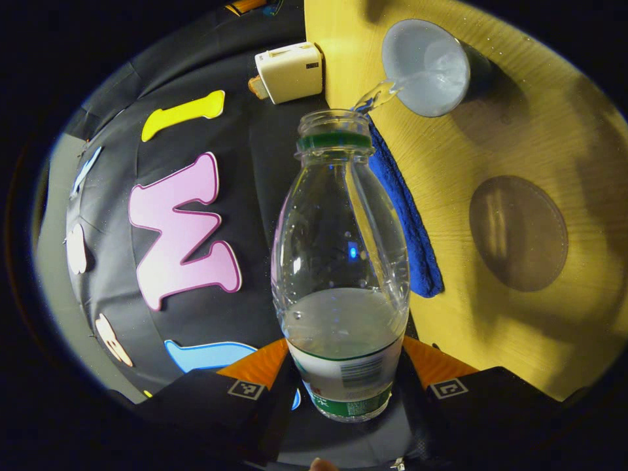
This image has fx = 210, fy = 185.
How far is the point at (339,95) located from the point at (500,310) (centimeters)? 54.8 cm.
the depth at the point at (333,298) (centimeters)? 7.4 cm.
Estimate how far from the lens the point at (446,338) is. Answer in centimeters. 32.3 cm.
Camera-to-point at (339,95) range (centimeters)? 38.0 cm.
